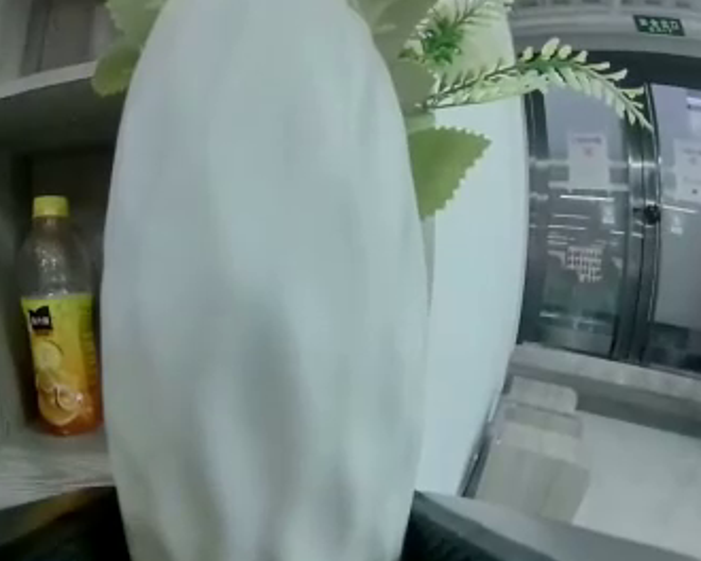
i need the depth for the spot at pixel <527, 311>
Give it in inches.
100.2 inches
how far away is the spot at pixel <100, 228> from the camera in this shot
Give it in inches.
10.1 inches
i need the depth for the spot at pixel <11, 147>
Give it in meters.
0.185 meters
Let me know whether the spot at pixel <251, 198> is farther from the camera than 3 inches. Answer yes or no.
No
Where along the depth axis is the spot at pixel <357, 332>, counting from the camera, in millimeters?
57 millimeters
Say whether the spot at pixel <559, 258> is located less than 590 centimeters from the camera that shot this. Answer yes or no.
Yes
